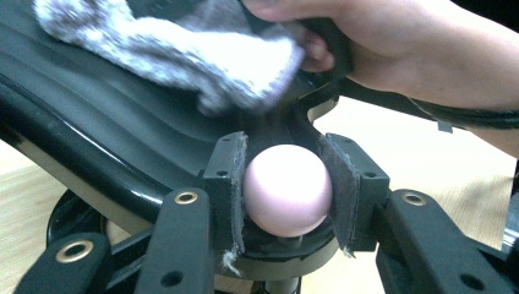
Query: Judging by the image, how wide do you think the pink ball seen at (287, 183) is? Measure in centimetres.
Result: 3.0
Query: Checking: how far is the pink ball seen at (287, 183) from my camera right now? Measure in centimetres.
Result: 8.6
